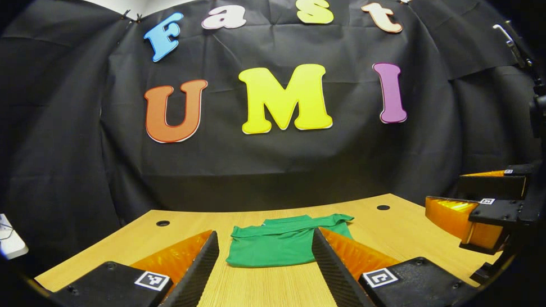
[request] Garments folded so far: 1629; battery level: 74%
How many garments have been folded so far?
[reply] So far, 1629 garments have been folded.
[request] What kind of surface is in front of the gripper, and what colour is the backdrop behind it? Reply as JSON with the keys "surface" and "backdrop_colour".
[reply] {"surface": "light wooden tabletop", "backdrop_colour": "black"}
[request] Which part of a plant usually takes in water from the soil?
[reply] The roots
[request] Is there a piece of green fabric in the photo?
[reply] Yes, there is.
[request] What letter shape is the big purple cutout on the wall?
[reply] The letter I
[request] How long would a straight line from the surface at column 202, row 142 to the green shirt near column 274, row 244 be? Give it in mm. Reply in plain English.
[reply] Roughly 474 mm in a straight line.
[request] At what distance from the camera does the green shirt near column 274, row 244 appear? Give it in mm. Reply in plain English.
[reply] 424 mm from the camera.
